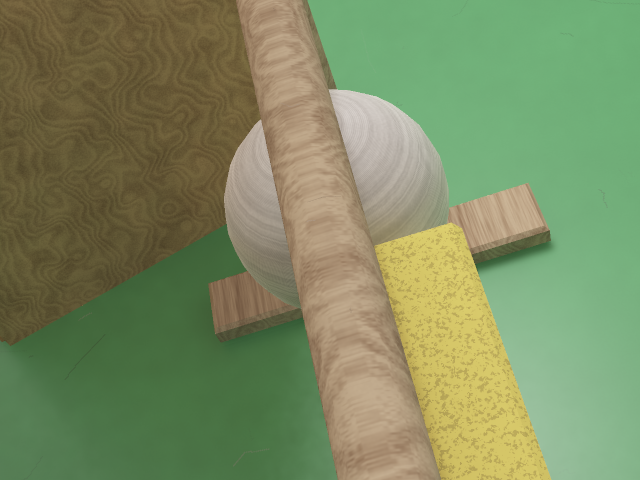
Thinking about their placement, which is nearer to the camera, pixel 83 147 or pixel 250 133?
pixel 250 133

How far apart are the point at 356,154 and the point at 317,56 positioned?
0.090 feet

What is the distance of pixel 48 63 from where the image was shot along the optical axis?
38.4 cm

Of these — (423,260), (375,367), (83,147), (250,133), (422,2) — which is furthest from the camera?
(422,2)

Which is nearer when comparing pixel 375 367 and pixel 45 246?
pixel 375 367

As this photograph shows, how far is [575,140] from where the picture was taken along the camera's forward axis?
1.527ft

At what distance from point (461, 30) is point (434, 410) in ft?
1.214

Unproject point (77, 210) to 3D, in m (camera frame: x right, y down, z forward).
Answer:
(-0.113, -0.014, 0.441)

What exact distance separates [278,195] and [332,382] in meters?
0.054

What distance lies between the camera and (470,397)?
201mm

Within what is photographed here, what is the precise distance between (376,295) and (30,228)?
284mm

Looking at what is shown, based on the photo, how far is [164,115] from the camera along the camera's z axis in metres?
0.428

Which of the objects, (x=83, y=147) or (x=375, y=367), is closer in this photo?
(x=375, y=367)

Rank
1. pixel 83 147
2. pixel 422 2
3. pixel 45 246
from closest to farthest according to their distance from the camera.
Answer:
pixel 83 147
pixel 45 246
pixel 422 2

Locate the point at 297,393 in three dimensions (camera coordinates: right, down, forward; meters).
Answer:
(-0.010, 0.068, 0.421)

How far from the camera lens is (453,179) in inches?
18.53

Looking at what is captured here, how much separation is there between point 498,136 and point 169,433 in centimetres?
21.8

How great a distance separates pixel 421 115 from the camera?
0.502m

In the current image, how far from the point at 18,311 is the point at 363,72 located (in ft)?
0.743

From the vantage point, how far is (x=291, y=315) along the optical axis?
1.440ft

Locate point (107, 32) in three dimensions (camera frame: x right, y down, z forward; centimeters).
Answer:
(-8.7, -8.5, 38.7)

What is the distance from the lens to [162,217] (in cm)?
46.8

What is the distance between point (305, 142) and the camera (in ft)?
0.716
